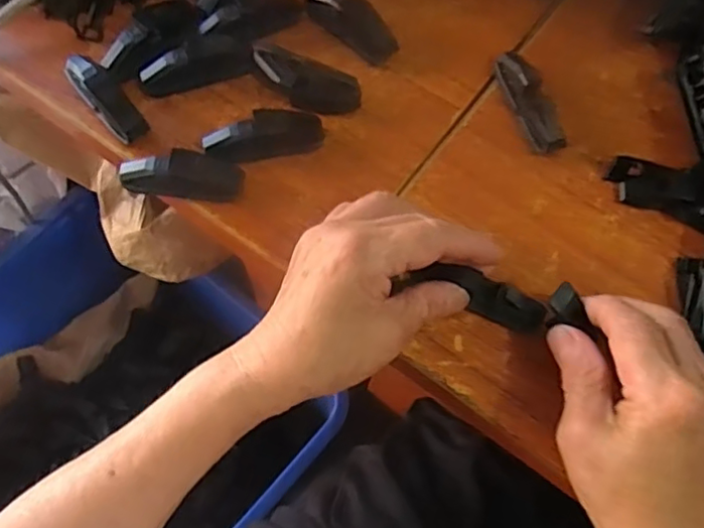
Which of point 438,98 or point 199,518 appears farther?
point 199,518

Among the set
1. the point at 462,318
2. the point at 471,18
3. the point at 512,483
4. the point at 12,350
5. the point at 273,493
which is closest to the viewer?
the point at 462,318

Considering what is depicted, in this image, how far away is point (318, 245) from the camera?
32.2 cm

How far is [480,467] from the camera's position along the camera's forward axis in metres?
0.409

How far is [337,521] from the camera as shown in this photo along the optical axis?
0.394 metres

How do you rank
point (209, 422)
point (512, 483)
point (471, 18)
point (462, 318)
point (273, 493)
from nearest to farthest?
point (209, 422), point (462, 318), point (512, 483), point (471, 18), point (273, 493)

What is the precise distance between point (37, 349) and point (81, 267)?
12.6 cm

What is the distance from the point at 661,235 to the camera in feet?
1.277

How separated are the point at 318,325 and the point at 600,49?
11.58 inches

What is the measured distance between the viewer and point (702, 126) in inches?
15.95

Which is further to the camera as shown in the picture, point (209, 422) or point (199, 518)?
point (199, 518)

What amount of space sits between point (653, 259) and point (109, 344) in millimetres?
704

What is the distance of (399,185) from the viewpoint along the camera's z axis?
0.396 m

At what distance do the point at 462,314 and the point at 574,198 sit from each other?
107 mm

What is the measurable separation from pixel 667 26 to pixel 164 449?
400 mm

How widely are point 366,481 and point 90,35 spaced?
35.9 centimetres

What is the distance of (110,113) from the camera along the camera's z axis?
395 millimetres

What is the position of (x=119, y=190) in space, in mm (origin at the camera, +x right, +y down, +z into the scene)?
(-216, -66, 582)

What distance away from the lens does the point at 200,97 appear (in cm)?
42.2

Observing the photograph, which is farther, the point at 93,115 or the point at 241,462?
the point at 241,462

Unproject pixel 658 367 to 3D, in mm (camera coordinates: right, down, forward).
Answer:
(137, 47, 278)

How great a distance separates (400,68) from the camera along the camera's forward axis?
0.434 m

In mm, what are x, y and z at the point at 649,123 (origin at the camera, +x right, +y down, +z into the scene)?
(193, -89, 425)
